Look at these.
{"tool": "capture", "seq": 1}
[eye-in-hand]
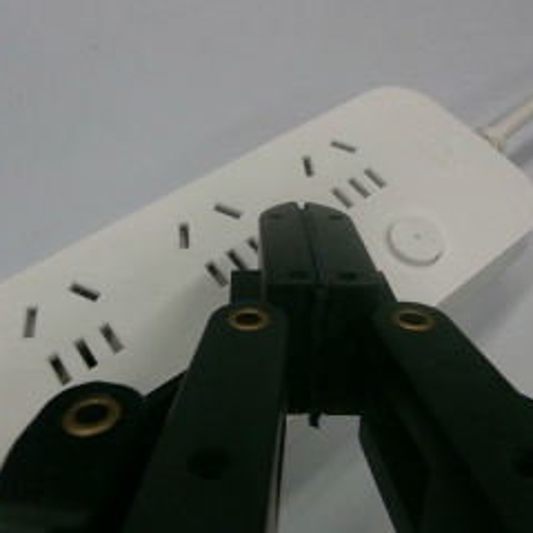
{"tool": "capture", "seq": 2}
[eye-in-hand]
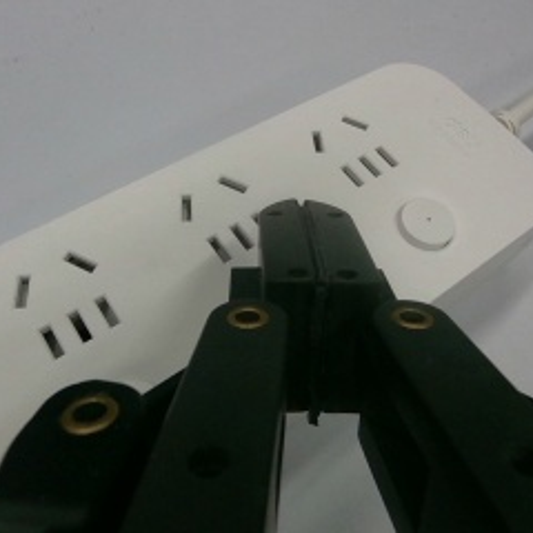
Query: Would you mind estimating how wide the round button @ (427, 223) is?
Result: approx. 15 millimetres
